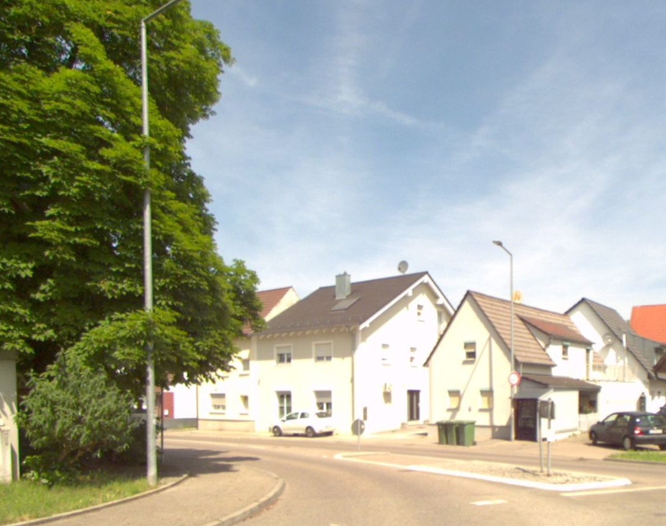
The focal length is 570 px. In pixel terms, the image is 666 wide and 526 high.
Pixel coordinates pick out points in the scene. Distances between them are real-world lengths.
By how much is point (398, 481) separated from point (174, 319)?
6.03m

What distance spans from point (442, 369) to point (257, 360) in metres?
13.7

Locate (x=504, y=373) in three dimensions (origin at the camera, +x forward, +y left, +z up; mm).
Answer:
(25343, -7996, -4907)

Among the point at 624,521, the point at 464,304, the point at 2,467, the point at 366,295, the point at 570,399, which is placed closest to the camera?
the point at 624,521

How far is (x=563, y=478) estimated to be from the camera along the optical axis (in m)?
11.8

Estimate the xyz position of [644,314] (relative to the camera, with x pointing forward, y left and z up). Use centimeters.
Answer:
(5543, -3185, -472)

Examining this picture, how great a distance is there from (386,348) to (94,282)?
23.6 meters

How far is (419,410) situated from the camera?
35615 millimetres

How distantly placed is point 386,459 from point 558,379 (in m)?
12.3

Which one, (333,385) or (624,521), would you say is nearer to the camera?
(624,521)

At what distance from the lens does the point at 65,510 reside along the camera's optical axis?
7982 mm

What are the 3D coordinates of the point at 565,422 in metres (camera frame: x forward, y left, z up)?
(24.42, -10.76, -7.03)

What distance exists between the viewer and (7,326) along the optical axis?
35.3 ft

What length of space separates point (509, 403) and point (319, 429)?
34.5 feet

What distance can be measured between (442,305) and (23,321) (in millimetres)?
30097

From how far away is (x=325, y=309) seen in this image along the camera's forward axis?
3641 centimetres

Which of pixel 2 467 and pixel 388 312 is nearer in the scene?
pixel 2 467

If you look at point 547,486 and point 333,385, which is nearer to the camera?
point 547,486

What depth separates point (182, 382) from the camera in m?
12.0

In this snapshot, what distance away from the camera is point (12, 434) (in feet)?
35.2

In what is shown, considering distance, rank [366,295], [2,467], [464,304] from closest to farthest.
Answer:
[2,467] → [464,304] → [366,295]

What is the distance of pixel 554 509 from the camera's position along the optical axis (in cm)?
867

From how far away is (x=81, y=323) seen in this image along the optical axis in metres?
11.2
